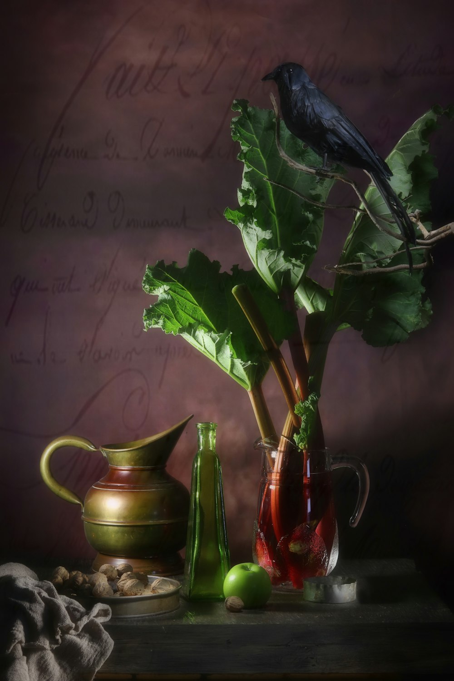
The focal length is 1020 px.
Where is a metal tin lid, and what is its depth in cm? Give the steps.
Pixel: (329, 589)
Edge pixels: (303, 589), (355, 589)
Apparent size = 355 − 303 = 52 px
Actual size ≈ 6.2 cm
Depth = focal length × actual size ÷ apparent size = 1020 × 6.2 ÷ 52 = 121.6 cm
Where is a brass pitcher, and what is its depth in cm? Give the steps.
Pixel: (132, 502)
Edge pixels: (81, 437), (171, 573)
Apparent size = √((171 − 81)² + (573 − 437)²) = 163 px
Actual size ≈ 20.6 cm
Depth = focal length × actual size ÷ apparent size = 1020 × 20.6 ÷ 163 = 128.9 cm
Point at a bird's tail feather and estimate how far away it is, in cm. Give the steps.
Pixel: (396, 212)
Edge pixels: (377, 172), (411, 269)
Apparent size = √((411 − 377)² + (269 − 172)²) = 103 px
Actual size ≈ 12.4 cm
Depth = focal length × actual size ÷ apparent size = 1020 × 12.4 ÷ 103 = 122.8 cm
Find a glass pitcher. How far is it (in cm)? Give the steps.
Pixel: (300, 510)
Edge pixels: (290, 587), (308, 449)
Apparent size = √((308 − 290)² + (587 − 449)²) = 139 px
Actual size ≈ 17.2 cm
Depth = focal length × actual size ÷ apparent size = 1020 × 17.2 ÷ 139 = 126.2 cm
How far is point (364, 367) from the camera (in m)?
1.444
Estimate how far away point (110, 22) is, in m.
1.457
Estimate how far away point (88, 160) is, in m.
1.455
